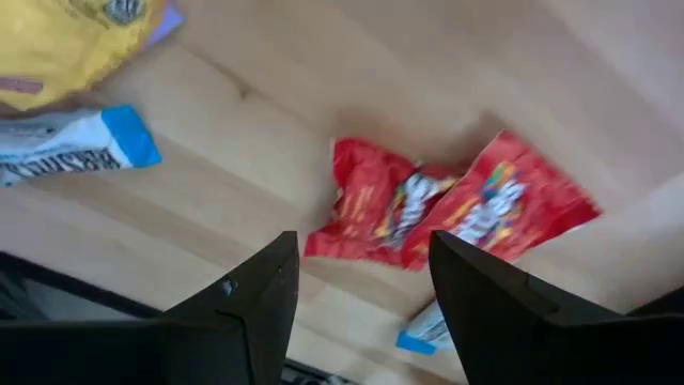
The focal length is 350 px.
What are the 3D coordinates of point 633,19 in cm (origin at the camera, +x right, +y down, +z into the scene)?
(10.7, -6.2, 12.5)

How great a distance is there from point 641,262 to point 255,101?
0.745 ft

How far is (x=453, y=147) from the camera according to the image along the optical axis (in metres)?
0.16

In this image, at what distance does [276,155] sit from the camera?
0.17 m

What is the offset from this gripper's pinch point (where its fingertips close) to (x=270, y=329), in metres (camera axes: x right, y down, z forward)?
(-0.025, 0.011, -0.035)

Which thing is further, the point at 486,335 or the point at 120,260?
the point at 120,260

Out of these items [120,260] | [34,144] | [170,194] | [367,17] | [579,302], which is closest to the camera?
[579,302]

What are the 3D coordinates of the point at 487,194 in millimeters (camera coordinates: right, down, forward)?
(67, 2, 156)

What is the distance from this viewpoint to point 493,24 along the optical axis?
13.0cm

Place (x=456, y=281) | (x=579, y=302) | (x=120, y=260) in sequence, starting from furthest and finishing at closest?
(x=120, y=260)
(x=456, y=281)
(x=579, y=302)

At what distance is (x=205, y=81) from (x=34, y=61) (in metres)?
0.06

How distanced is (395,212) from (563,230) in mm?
80

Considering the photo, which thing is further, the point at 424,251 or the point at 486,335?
the point at 424,251

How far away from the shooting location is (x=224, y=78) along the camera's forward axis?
5.90 inches

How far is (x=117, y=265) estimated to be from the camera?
0.759ft

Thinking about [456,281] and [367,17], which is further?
[367,17]

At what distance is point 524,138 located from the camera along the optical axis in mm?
156

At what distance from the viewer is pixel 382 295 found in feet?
0.75

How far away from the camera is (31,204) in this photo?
20.4 centimetres

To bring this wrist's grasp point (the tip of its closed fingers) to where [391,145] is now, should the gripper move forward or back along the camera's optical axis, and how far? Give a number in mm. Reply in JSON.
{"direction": "forward", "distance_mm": 54}

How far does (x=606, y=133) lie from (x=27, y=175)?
27.9 cm

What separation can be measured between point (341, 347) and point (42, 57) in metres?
0.25

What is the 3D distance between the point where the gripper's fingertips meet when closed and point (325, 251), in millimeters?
79

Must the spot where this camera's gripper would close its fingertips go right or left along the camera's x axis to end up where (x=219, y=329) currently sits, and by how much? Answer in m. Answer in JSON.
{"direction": "left", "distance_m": 0.028}

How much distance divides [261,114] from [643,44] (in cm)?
15.5

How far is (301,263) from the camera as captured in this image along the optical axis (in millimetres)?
217

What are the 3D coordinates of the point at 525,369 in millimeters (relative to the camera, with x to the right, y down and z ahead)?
(34, 33, 63)
